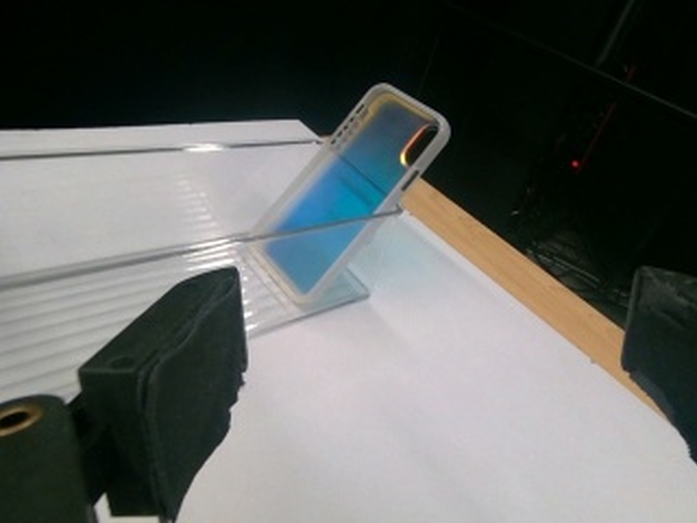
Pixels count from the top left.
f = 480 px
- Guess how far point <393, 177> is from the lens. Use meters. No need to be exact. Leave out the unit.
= 0.30
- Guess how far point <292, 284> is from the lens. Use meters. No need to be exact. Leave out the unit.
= 0.31
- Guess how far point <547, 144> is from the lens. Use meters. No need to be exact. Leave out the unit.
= 1.47
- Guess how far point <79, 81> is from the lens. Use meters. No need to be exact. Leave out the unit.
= 0.91
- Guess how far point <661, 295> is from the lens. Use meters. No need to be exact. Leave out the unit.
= 0.08
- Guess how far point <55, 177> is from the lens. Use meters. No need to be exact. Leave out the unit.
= 0.28
